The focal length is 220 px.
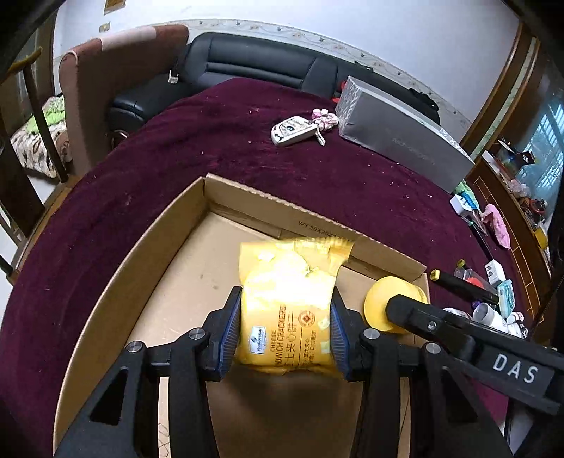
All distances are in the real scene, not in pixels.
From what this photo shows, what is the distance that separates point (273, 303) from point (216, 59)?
1.443 meters

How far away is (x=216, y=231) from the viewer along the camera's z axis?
0.167 metres

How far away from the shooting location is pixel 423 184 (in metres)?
0.338

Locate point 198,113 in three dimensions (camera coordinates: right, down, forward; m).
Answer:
(-0.121, -0.180, 0.255)

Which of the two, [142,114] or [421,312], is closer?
[421,312]

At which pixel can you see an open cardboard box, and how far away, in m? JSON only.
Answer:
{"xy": [141, 275], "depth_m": 0.110}

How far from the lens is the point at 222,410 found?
3.72 inches

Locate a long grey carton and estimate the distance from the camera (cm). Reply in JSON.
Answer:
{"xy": [398, 141], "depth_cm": 31.1}

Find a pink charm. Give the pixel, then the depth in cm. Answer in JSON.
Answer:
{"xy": [325, 120], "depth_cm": 32.9}

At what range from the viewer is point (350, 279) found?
6.82 inches

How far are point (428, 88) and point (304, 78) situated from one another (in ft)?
3.165

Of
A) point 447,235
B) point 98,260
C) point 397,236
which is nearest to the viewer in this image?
point 98,260

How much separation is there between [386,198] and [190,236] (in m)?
0.245

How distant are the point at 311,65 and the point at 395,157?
1053 millimetres

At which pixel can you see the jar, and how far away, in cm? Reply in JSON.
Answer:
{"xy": [379, 303], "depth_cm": 13.8}

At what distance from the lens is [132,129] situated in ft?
2.547

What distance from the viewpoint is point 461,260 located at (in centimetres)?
23.3

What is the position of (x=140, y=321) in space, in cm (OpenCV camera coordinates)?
(-9.2, 5.4, 11.0)

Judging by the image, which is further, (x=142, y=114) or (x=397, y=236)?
(x=142, y=114)

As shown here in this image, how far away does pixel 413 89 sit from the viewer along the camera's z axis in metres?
1.034

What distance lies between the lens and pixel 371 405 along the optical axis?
1.71 inches

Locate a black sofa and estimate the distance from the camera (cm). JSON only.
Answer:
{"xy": [247, 60], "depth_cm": 93.4}
